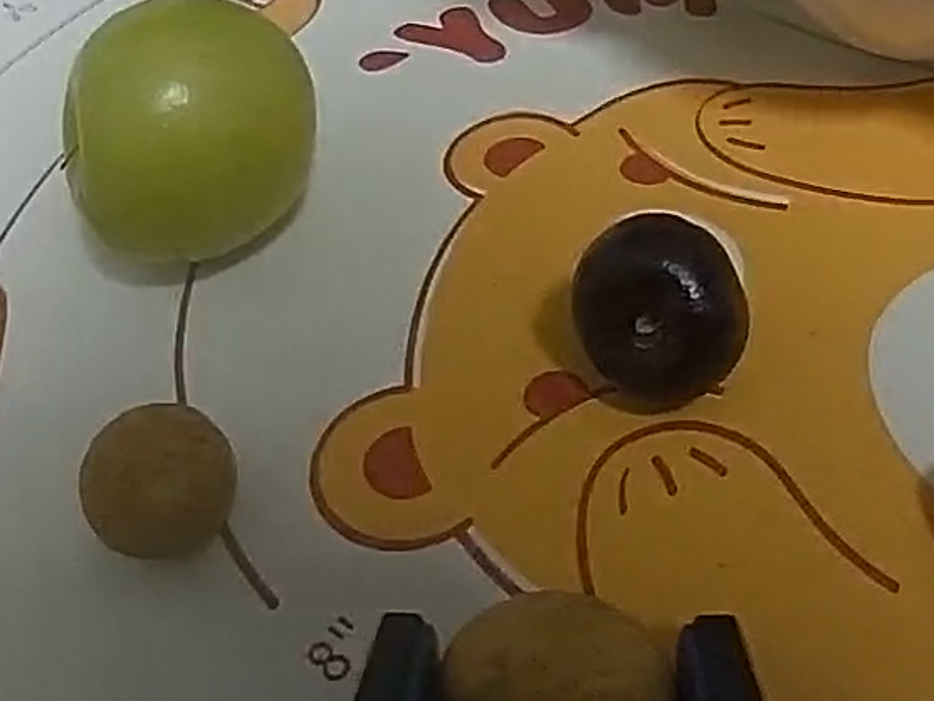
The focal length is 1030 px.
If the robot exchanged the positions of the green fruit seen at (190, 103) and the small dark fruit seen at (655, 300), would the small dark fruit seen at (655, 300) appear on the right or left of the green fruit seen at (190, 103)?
Left.
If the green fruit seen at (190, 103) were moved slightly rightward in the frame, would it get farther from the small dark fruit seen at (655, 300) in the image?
No.
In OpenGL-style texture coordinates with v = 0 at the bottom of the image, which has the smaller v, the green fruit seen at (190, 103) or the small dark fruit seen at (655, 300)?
The small dark fruit.
